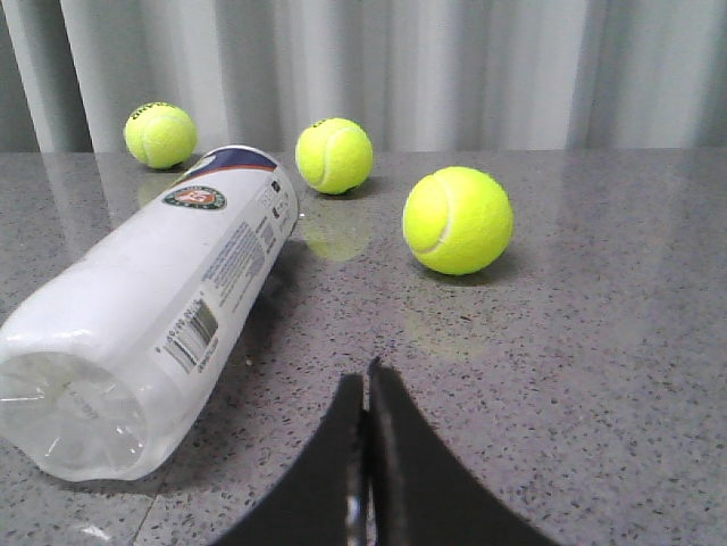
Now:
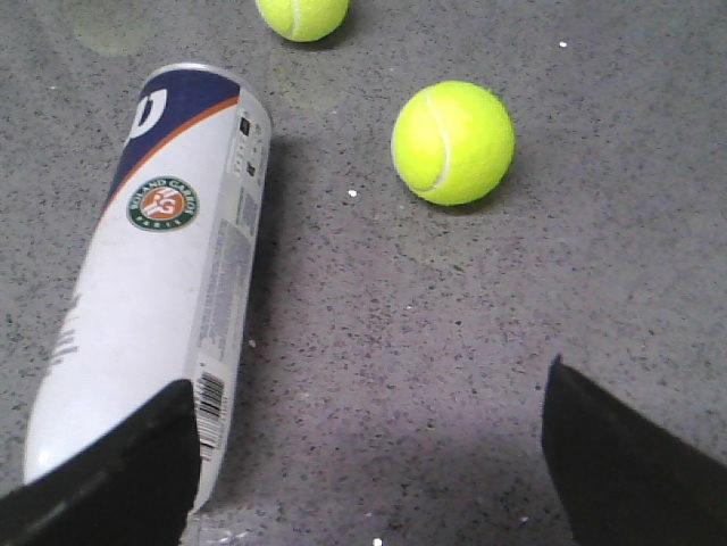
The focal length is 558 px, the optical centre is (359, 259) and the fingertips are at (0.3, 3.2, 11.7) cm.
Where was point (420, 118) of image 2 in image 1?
[428, 188]
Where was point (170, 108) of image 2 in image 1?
[217, 160]
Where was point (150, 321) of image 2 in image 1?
[163, 248]
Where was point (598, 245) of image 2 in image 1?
[604, 307]
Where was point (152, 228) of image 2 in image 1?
[182, 205]
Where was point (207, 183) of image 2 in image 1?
[236, 197]
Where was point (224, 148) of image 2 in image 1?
[256, 187]
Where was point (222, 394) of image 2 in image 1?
[214, 332]
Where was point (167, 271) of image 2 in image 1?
[188, 228]
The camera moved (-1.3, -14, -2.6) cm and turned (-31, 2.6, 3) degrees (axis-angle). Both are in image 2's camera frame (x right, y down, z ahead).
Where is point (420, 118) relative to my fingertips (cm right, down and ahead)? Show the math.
In image 1: (428, 188)
Lens distortion: small
Without the rotation = (428, 188) rotated by (31, -2.6, -3) degrees = (402, -184)
Disparity in y = -184 − 118 = -302 px
Pixels from centre = -184 − 259 = -443 px
Depth = (focal length × move down − pixels from centre × move ahead) / disparity = (558 × (-14) − (-443) × (-2.6)) / (-302) = (-7812 − 1151.8) / (-302) = -8963.8 / (-302) = 29.7 cm
Right of the camera = (x − centre x) × depth / focal length = (420 − 359) × 29.7 / 558 = 3.2 cm
Down from the camera = (y − centre y) × depth / focal length = (118 − 259) × 29.7 / 558 = -7.5 cm
Offset = (right, down, depth) − fingertips = (3.2, -7.5, 29.7) − (0.3, 3.2, 11.7) = (2.9, -10.7, 18.0) cm
Between the fingers? no
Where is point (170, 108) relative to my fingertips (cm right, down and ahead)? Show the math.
In image 1: (217, 160)
Lens distortion: small
Without the rotation = (217, 160) rotated by (31, -2.6, -3) degrees = (125, -220)
Disparity in y = -220 − 108 = -328 px
Pixels from centre = -220 − 259 = -479 px
Depth = (focal length × move down − pixels from centre × move ahead) / disparity = (558 × (-14) − (-479) × (-2.6)) / (-328) = (-7812 − 1245.4) / (-328) = -9057.4 / (-328) = 27.6 cm
Right of the camera = (x − centre x) × depth / focal length = (170 − 359) × 27.6 / 558 = -9.3 cm
Down from the camera = (y − centre y) × depth / focal length = (108 − 259) × 27.6 / 558 = -7.5 cm
Offset = (right, down, depth) − fingertips = (-9.3, -7.5, 27.6) − (0.3, 3.2, 11.7) = (-9.6, -10.7, 15.9) cm
Between the fingers? no
